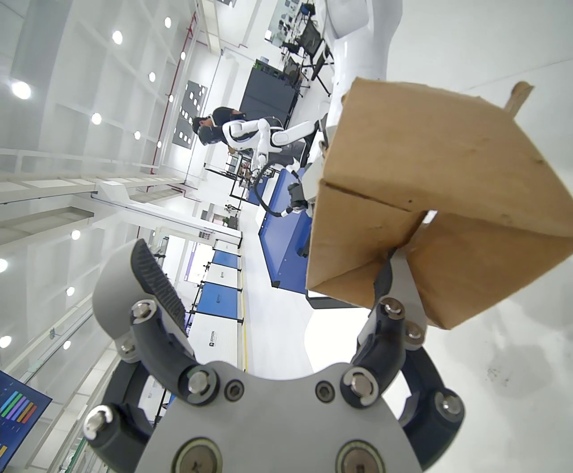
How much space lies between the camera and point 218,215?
30.704 ft

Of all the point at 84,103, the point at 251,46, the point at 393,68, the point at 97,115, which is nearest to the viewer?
the point at 393,68

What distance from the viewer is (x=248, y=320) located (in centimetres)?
434.6

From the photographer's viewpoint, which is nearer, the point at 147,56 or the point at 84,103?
the point at 84,103

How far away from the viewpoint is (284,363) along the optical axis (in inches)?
92.12

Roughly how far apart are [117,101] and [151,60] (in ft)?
6.804

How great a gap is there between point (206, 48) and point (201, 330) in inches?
416.86

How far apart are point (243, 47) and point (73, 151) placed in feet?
23.788

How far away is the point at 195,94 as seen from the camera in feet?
28.665

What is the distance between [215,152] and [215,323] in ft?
23.160

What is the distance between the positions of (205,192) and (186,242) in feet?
7.899

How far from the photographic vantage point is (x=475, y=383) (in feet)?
0.785

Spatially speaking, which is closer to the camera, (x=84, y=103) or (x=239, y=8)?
(x=84, y=103)

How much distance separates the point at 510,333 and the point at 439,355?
97 mm

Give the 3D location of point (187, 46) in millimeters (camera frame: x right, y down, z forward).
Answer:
(-3724, -7933, 8212)

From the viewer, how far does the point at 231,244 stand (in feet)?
28.126

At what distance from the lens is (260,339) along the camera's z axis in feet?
10.911

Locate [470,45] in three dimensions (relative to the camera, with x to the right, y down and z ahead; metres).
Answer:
(1.170, -1.198, 1.148)

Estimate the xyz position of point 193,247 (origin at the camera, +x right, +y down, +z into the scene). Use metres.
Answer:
(-3.289, 0.218, 8.187)

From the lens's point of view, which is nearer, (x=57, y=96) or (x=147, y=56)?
(x=57, y=96)

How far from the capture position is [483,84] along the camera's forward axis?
3.389 ft

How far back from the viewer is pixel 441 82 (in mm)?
1319

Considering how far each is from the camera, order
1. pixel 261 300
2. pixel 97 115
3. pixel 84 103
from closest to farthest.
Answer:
pixel 261 300
pixel 84 103
pixel 97 115
